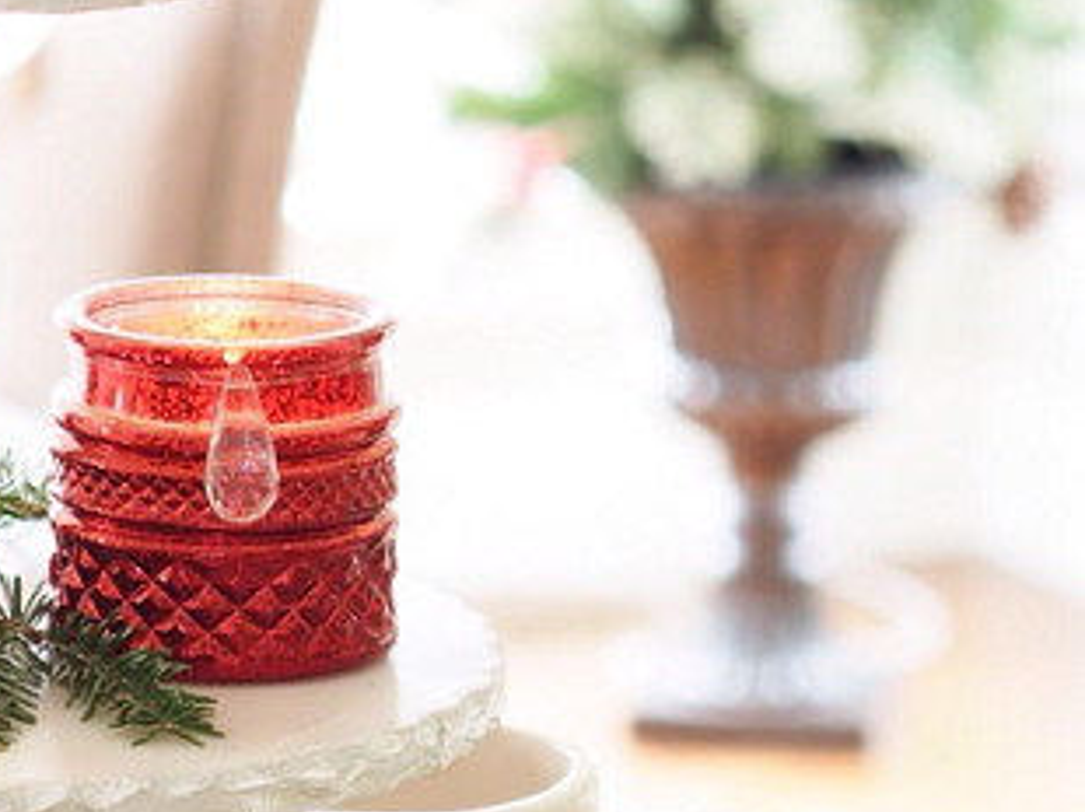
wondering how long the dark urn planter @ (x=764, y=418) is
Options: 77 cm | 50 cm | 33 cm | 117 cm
33 cm
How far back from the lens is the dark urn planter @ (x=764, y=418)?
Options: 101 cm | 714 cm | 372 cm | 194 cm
372 cm
